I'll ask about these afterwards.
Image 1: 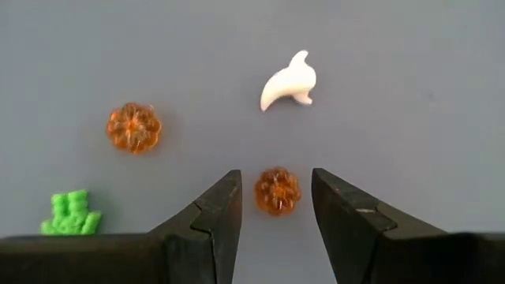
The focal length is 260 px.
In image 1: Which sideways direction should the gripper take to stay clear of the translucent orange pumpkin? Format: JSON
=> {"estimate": "right"}
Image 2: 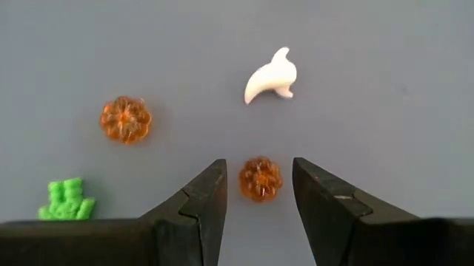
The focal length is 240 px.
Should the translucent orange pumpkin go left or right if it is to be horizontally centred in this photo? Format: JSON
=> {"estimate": "right"}
